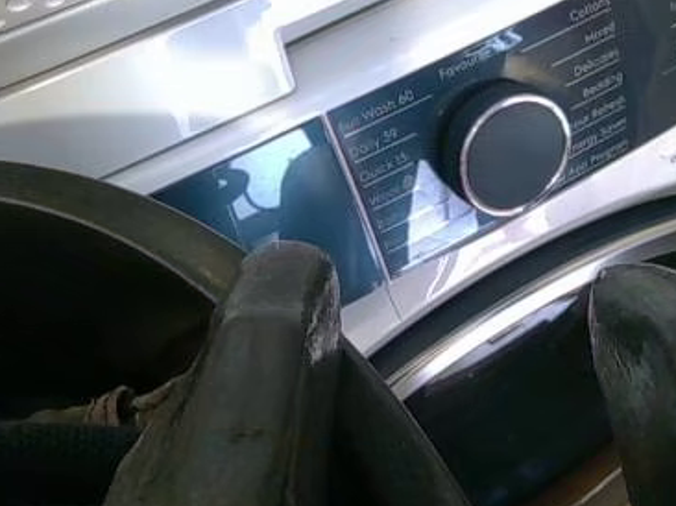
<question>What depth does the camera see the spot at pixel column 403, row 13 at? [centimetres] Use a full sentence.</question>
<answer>Looking through the camera, the spot at pixel column 403, row 13 is about 26.1 centimetres away.</answer>
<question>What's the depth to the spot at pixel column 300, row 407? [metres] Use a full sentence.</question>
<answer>The spot at pixel column 300, row 407 appears at a camera distance of 0.069 metres.</answer>
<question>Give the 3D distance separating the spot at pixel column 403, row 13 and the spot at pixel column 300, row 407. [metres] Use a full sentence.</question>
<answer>The direct distance between the spot at pixel column 403, row 13 and the spot at pixel column 300, row 407 works out to 0.218 metres.</answer>
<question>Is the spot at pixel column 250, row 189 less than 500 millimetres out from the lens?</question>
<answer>yes</answer>
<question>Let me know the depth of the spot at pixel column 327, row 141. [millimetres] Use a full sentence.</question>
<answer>From the lens, the spot at pixel column 327, row 141 is about 276 millimetres away.</answer>
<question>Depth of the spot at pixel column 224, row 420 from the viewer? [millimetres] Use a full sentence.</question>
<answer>The spot at pixel column 224, row 420 is at a depth of 66 millimetres.</answer>
